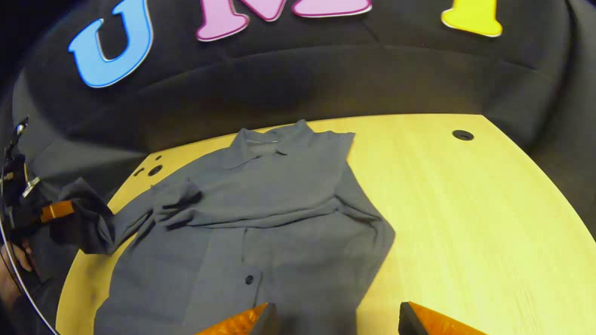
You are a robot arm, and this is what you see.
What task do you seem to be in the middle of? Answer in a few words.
Folding a shirt
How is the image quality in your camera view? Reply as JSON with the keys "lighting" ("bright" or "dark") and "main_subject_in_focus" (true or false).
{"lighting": "bright", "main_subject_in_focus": true}
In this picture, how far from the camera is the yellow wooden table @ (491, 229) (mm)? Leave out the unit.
251
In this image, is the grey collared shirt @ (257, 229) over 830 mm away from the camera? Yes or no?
no
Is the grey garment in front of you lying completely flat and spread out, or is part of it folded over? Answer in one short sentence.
Part of it is folded over.
